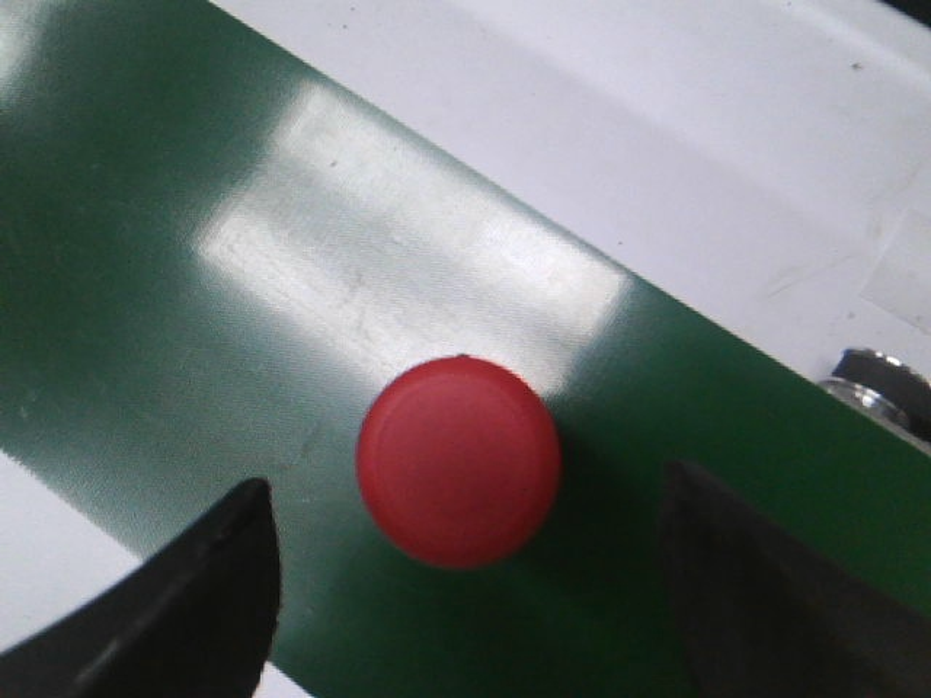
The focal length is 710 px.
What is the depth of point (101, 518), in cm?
21.0
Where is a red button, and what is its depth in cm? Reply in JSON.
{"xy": [457, 454], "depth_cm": 13.8}
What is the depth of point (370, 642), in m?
0.200
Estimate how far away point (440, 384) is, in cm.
14.1
